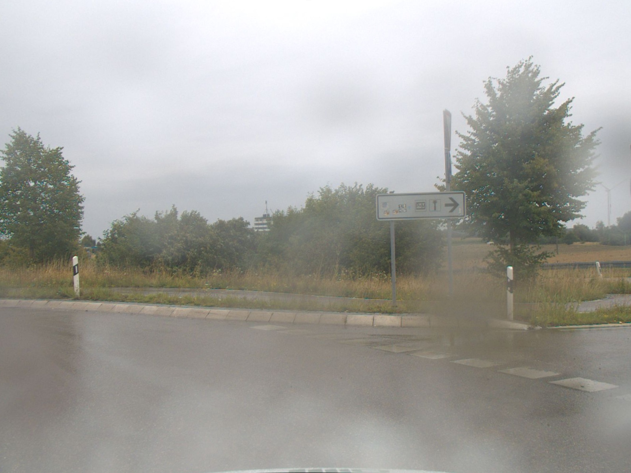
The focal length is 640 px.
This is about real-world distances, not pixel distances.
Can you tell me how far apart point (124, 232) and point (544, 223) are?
20592 millimetres

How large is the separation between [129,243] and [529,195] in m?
18.2

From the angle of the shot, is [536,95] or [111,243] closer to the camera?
[536,95]

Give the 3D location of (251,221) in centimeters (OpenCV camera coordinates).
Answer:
(-266, -59, 2655)

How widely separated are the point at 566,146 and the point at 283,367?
1272 centimetres

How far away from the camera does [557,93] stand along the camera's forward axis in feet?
62.6

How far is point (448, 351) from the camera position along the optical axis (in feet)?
28.9

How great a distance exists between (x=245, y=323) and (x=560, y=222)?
32.2 ft

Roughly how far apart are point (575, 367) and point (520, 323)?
169 inches

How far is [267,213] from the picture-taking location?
83.7ft

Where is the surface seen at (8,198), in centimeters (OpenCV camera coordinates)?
(-1282, -153, 2639)

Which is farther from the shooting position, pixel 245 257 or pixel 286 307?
pixel 245 257

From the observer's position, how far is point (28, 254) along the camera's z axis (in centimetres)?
3243

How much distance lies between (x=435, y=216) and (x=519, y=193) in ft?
20.3

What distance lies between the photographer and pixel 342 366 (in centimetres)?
778

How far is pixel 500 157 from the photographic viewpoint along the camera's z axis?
18138 millimetres

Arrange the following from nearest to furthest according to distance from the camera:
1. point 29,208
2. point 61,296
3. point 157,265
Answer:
point 61,296
point 157,265
point 29,208

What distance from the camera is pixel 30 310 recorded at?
16223 millimetres

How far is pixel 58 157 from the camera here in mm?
27866

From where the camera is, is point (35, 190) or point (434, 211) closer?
point (434, 211)

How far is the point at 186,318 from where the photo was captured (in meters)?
13.2

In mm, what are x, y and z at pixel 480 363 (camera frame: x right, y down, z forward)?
(1982, 1452, 7668)

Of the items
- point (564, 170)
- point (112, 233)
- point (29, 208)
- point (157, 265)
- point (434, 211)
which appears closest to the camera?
point (434, 211)
